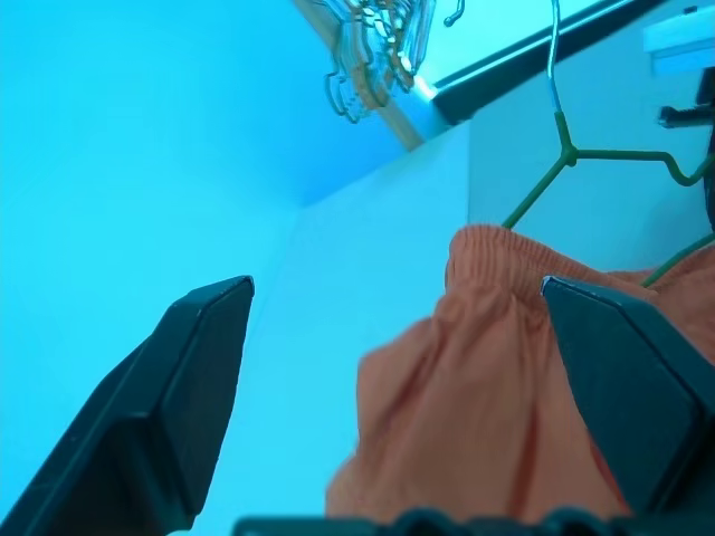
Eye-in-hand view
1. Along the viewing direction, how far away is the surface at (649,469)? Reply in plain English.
The surface at (649,469) sits about 7.0 cm away.
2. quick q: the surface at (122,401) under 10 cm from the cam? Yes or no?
Yes.
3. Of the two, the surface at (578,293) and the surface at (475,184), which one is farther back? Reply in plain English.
Farther: the surface at (475,184)
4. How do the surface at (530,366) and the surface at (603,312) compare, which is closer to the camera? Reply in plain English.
The surface at (603,312) is closer.
